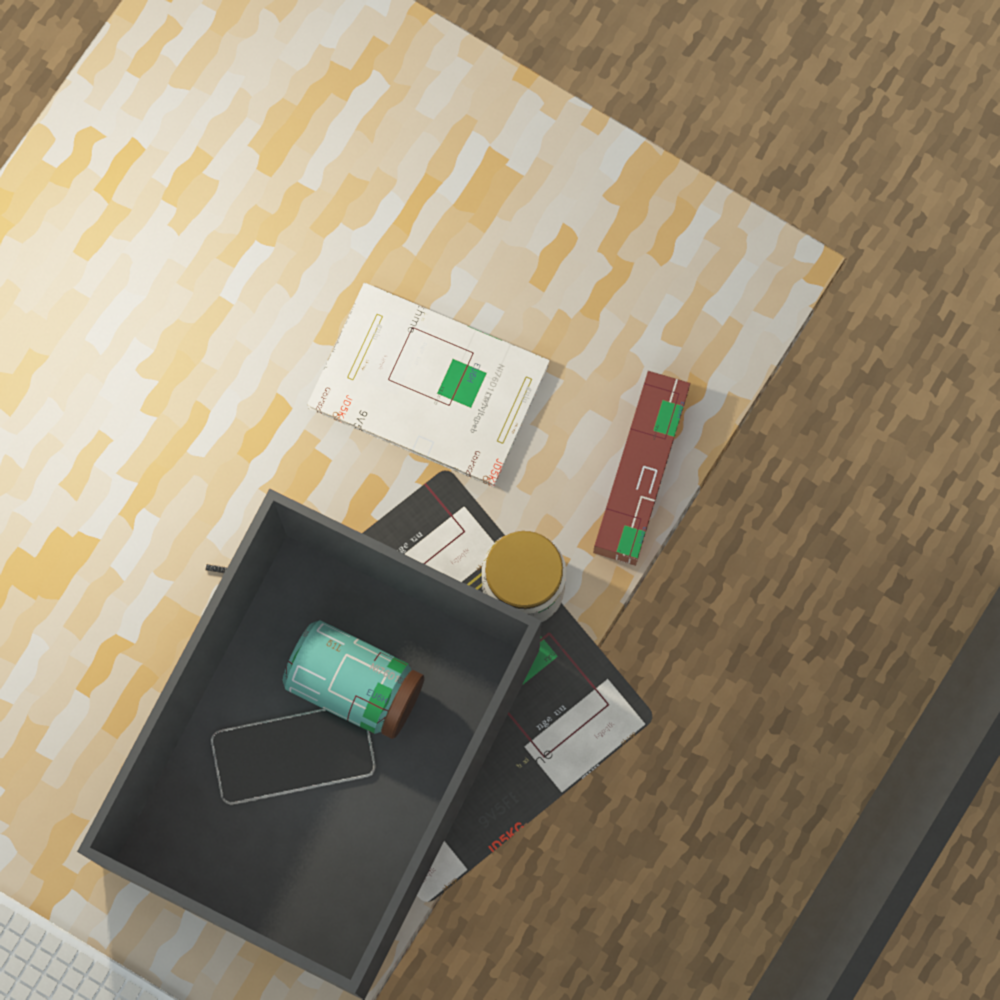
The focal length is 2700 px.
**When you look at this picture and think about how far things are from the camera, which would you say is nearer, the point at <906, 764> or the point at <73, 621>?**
Checking the point at <906, 764> against the point at <73, 621>, the one with less depth is the point at <73, 621>.

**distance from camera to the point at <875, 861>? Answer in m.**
The camera sees the point at <875, 861> at a depth of 2.80 metres.

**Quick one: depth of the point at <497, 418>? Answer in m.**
The z-distance from the camera to the point at <497, 418> is 2.85 metres.

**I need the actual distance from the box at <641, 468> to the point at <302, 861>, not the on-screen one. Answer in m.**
The box at <641, 468> and the point at <302, 861> are 0.53 metres apart.

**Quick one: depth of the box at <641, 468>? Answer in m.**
The scene depth at the box at <641, 468> is 2.81 metres.

